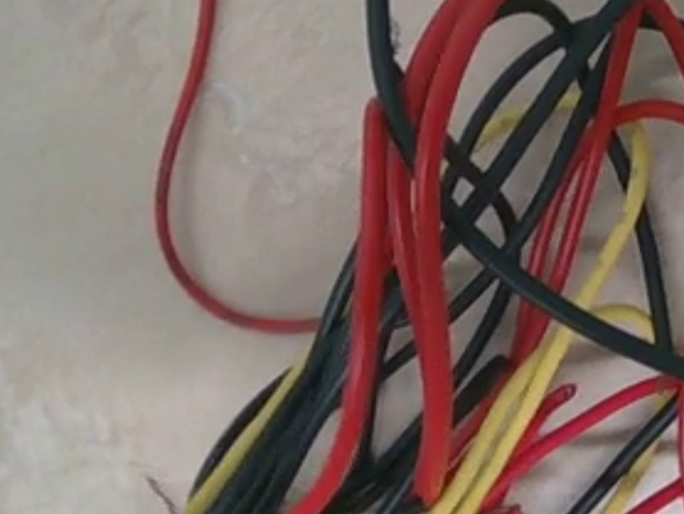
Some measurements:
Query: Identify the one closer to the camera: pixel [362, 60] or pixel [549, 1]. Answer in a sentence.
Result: Of pixel [362, 60] and pixel [549, 1], the camera is closer to pixel [549, 1].
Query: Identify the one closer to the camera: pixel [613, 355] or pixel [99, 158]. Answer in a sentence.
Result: Of pixel [613, 355] and pixel [99, 158], the camera is closer to pixel [613, 355].
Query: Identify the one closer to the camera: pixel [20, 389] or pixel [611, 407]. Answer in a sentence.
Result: Of pixel [20, 389] and pixel [611, 407], the camera is closer to pixel [611, 407].
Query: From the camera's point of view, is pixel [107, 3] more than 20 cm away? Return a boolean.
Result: True
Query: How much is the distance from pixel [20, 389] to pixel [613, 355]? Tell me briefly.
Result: The 3D distance between pixel [20, 389] and pixel [613, 355] comes to 18.5 cm.
